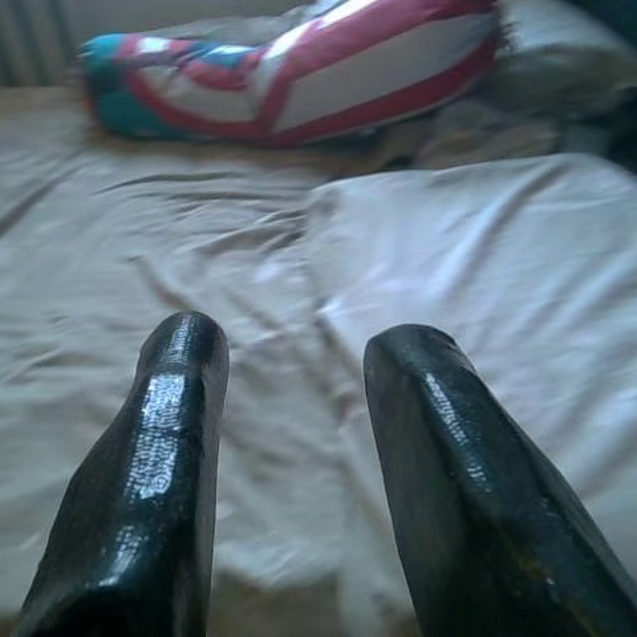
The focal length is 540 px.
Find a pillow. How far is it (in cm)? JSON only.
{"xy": [373, 63], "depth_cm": 84.5}
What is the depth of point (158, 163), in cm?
103.3
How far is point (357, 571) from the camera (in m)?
0.361
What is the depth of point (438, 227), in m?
0.598
